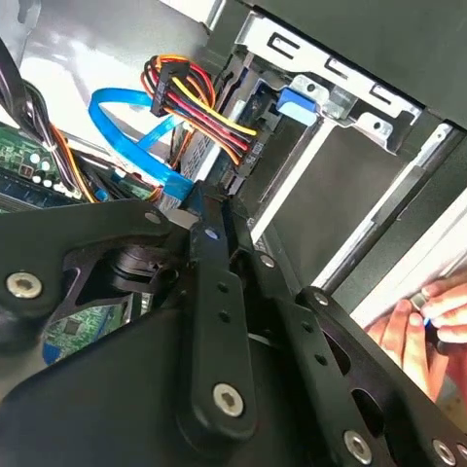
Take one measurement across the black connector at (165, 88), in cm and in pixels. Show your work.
Physical span ≈ 2.5 cm
Edges: (153, 113), (178, 62)
Span in pixels = sqrt((178 - 153)^2 + (113 - 62)^2) = 57 px
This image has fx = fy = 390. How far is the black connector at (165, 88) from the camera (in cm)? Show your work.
Depth = focal length * physical span / span in pixels = 390 * 2.5 / 57 = 17.1 cm
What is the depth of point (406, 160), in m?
0.17
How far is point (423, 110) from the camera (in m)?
0.16
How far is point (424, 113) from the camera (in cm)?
15.7
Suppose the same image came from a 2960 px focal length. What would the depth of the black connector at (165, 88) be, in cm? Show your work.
Depth = focal length * physical span / span in pixels = 2960 * 2.5 / 57 = 129.8 cm
